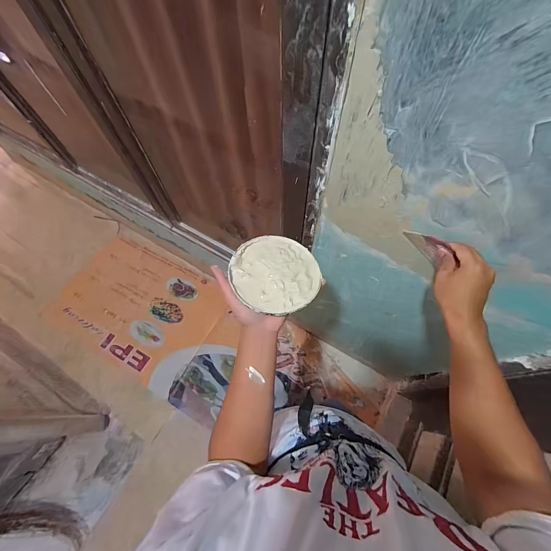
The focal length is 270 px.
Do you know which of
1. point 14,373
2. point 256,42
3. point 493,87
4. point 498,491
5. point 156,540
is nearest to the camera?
point 156,540

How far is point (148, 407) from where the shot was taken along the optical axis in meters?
1.333

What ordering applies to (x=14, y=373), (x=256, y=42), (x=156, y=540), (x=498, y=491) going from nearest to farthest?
(x=156, y=540) → (x=498, y=491) → (x=256, y=42) → (x=14, y=373)

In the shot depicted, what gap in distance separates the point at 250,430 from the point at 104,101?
3.205 feet

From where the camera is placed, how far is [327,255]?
78.2 cm

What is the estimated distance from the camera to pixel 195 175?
1.309m

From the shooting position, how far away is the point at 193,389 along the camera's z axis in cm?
137.1

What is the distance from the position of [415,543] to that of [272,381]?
254mm

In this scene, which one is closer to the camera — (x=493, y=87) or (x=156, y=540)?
(x=156, y=540)

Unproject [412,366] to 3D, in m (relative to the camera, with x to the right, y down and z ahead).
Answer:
(0.588, 0.391, 1.155)

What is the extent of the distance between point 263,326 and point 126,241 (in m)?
1.604

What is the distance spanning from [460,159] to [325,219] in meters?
0.311

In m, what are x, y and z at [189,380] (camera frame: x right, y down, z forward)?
(-0.442, 0.536, 1.377)

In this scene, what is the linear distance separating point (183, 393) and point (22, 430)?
596 millimetres

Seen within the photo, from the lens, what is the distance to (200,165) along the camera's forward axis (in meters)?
1.266

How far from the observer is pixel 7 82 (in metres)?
1.167

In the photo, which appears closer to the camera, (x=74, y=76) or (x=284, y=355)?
(x=74, y=76)

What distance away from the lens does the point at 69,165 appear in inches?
58.13

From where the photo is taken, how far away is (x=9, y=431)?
94.2 centimetres

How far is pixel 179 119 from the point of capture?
1.034 metres

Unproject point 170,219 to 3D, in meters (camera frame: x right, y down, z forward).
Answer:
(-0.505, -0.266, 1.290)

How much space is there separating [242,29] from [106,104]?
461 mm

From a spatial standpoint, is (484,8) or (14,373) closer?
(484,8)
